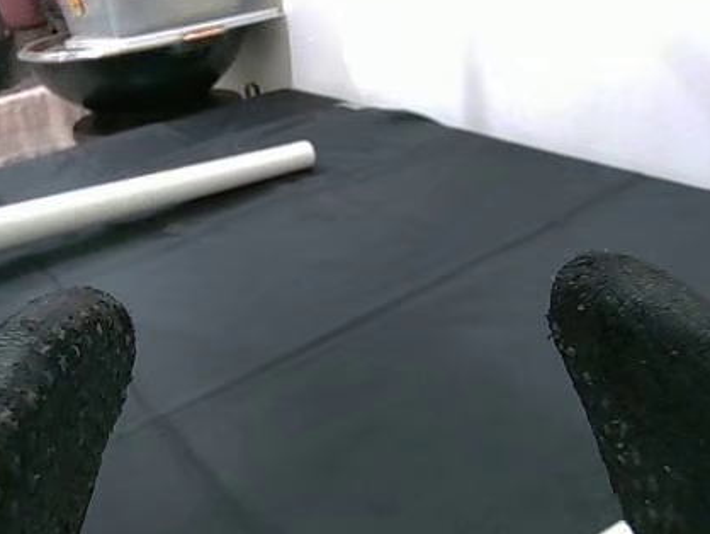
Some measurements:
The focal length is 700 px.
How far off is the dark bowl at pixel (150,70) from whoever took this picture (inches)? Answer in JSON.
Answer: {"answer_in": 38.8}
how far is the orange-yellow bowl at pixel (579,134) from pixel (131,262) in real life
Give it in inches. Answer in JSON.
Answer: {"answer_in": null}
